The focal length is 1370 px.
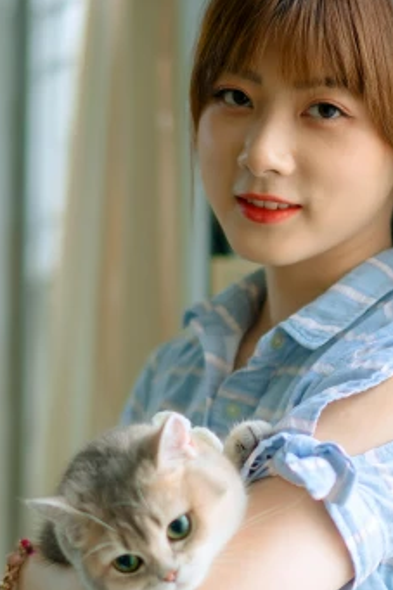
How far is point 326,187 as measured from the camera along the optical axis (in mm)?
1160

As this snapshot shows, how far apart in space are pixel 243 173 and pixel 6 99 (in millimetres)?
1698

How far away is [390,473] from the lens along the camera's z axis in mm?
1000

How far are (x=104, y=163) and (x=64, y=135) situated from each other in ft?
1.25

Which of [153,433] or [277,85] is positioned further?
[277,85]

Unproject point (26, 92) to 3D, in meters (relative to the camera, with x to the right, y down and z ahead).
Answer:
(-0.34, -0.40, 2.79)

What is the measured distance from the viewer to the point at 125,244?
86.2 inches

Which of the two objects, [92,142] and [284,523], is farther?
[92,142]

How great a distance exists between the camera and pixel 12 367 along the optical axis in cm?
278

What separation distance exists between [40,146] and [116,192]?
573 mm

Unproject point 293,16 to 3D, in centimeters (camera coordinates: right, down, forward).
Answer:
(8, -23, 114)

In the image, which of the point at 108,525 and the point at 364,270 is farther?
the point at 364,270

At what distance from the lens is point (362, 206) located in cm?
118

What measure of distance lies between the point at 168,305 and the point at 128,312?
102 mm

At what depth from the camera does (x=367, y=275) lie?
1.19 metres

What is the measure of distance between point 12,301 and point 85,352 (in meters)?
0.40

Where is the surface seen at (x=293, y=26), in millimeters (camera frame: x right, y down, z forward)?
(79, -217, 1135)

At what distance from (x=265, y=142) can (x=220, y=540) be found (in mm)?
345

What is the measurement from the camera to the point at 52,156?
271 cm

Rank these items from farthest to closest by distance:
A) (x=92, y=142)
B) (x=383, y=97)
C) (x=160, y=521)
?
1. (x=92, y=142)
2. (x=383, y=97)
3. (x=160, y=521)

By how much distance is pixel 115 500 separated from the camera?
97cm

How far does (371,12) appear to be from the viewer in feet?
3.72

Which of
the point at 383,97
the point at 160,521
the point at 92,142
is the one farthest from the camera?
the point at 92,142
